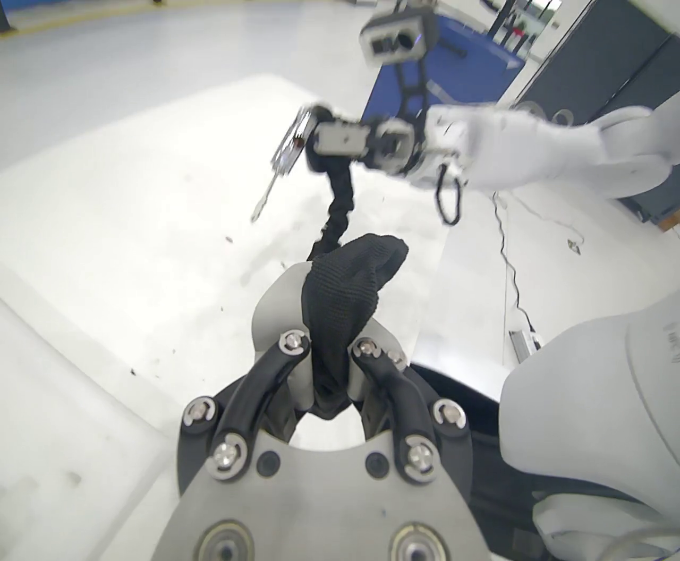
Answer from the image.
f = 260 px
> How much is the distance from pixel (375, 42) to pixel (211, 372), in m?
They're about 0.361 m apart.
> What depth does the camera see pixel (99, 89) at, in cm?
About 132.6 cm from the camera.
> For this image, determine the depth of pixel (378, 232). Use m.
It's roughly 0.439 m from the lens.
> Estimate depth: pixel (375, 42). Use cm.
Somewhere near 23.1 cm.
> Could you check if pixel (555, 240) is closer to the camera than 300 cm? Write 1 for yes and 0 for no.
1
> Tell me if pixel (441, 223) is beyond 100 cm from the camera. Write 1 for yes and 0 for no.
0
